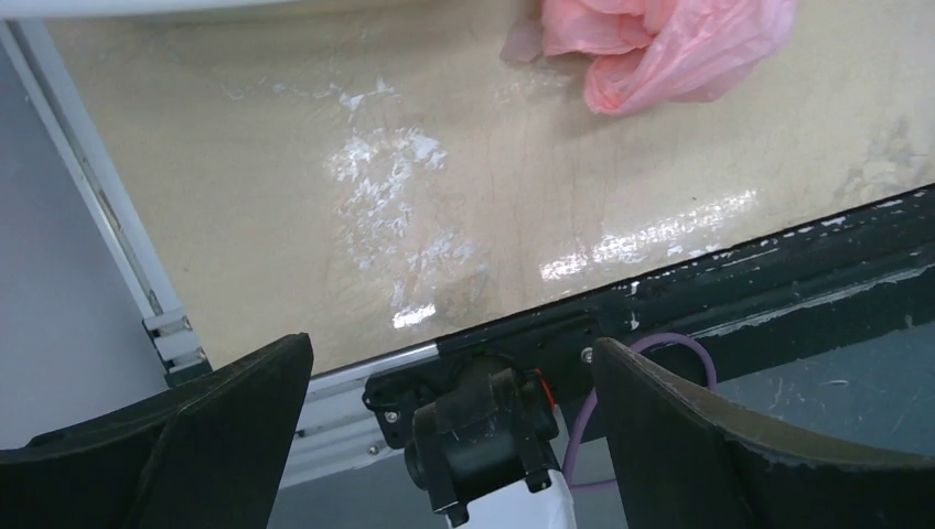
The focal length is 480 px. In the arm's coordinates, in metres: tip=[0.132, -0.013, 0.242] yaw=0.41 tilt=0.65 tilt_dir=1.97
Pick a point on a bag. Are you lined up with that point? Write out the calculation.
Bag: pixel (679, 49)
Going straight down, the gripper lands at: (459, 242)
Error right in the image ~ 0.117 m
Error up in the image ~ 0.118 m
Image right, in the arm's axes = (cos(yaw), sin(yaw)) = (cos(0.41), sin(0.41)) = (0.917, 0.399)
Image up, in the arm's axes = (-sin(yaw), cos(yaw)) = (-0.399, 0.917)
Move = error right * image right + error up * image up = 0.117 * (0.917, 0.399) + 0.118 * (-0.399, 0.917) = (0.060, 0.155) m
New position = tip + move = (0.132, -0.013) + (0.060, 0.155) = (0.192, 0.142) m
Length of the move = sqrt(0.060**2 + 0.155**2) = 0.166 m
Lined up (within 0.02 m)? 0.166 >= 0.02, so no
